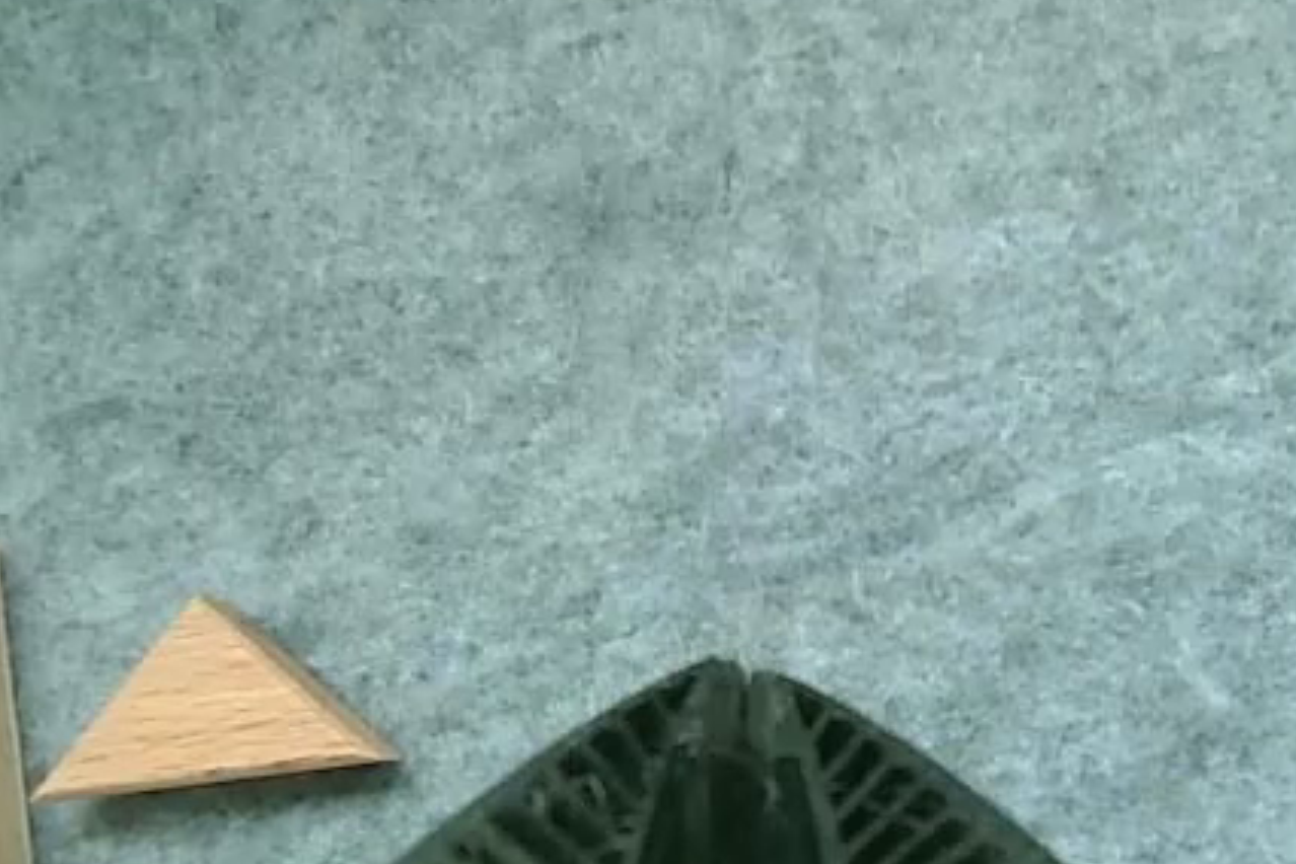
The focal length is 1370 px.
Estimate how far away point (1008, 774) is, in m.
0.174
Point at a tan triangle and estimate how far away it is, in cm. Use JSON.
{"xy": [214, 707], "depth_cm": 17.9}
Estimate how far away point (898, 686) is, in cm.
17.8
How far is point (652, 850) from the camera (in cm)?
10.4
